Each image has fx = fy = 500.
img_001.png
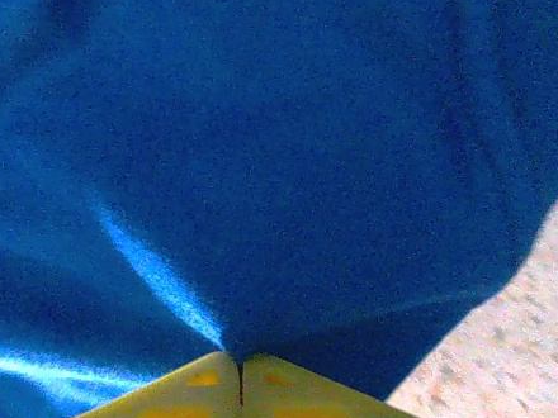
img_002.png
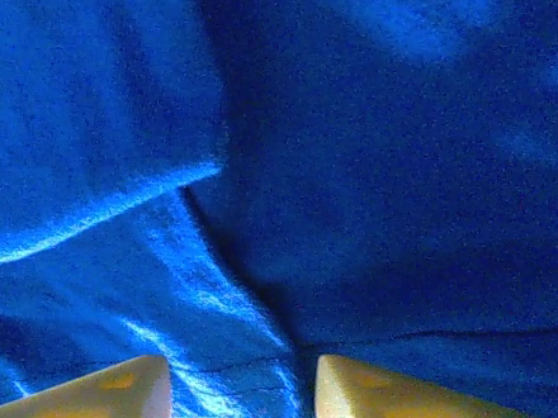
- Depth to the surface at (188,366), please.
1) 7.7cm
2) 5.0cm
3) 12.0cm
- 3
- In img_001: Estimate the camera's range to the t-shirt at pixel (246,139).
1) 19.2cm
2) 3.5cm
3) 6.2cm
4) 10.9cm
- 4
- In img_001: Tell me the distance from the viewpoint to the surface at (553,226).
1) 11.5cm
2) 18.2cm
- 1
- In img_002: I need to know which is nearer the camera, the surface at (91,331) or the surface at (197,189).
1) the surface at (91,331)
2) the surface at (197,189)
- 2
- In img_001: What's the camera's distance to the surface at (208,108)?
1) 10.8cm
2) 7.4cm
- 1
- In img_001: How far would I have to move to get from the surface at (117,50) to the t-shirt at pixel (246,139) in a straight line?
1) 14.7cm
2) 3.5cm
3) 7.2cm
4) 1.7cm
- 2
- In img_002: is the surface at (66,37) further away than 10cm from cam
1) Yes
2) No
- 2
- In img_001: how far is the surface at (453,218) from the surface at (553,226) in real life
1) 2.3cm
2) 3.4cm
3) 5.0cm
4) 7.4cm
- 1
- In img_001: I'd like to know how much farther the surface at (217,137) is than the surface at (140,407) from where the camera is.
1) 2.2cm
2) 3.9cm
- 2
